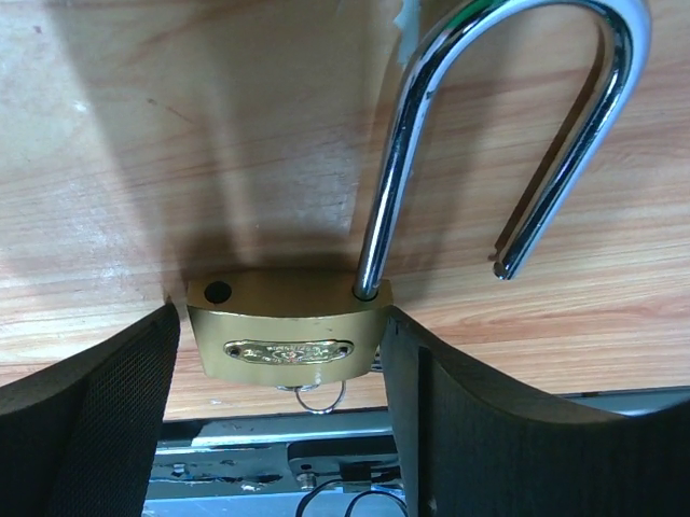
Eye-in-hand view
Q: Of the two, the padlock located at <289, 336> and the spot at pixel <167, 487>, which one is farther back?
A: the spot at pixel <167, 487>
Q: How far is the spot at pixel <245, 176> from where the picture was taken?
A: 4.1 inches
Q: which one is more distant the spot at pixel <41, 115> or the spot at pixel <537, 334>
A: the spot at pixel <537, 334>
